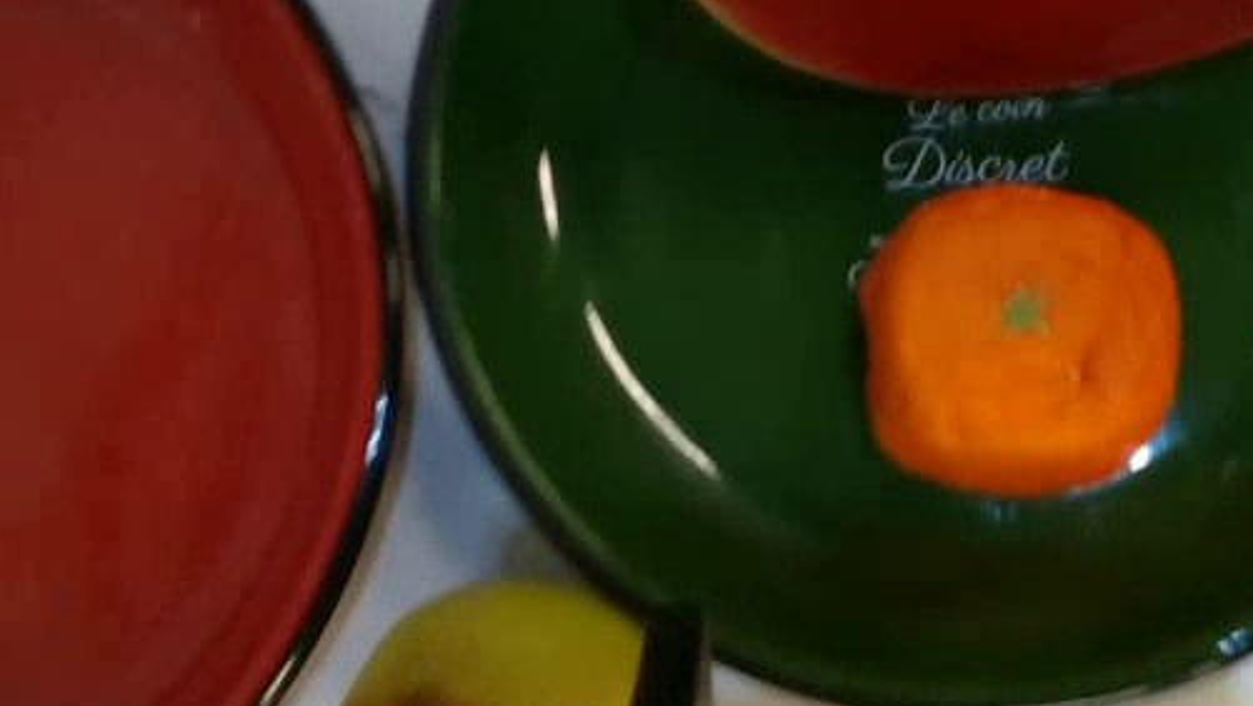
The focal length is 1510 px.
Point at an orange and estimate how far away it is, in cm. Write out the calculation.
Pixel: (1021, 339)
Opposite edges: (866, 340), (1179, 340)
Apparent span = 1179 - 866 = 313 px
Physical span ≈ 5.8 cm
Distance = focal length · physical span / apparent span = 1510 · 5.8 / 313 = 28.0 cm
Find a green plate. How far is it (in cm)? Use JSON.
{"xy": [611, 234], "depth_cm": 33.2}
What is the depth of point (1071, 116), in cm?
32.7
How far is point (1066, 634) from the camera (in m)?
0.295
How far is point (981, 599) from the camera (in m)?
0.305
